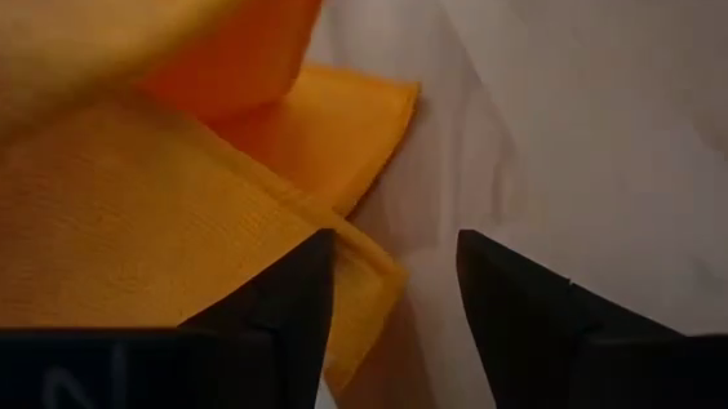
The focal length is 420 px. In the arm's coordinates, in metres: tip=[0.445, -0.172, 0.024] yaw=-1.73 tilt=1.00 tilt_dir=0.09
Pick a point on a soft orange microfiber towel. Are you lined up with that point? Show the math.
Soft orange microfiber towel: pixel (69, 248)
Where the gripper would land if it went straight down: (422, 276)
Offset right in the picture ≈ -0.082 m
Offset up in the picture ≈ 0.002 m
Picture right, in the arm's axes = (cos(yaw), sin(yaw)) = (cos(-1.73), sin(-1.73)) = (-0.159, -0.987)
Picture up, in the arm's axes = (-sin(yaw), cos(yaw)) = (0.987, -0.159)
Move = offset right × picture right + offset up × picture up = -0.082 × (-0.159, -0.987) + 0.002 × (0.987, -0.159) = (0.015, 0.081) m
New position = tip + move = (0.445, -0.172) + (0.015, 0.081) = (0.460, -0.091) m
Length of the move = √(0.015² + 0.081²) = 0.082 m
Lined up (within 0.02 m)? 0.082 ≥ 0.02, so no
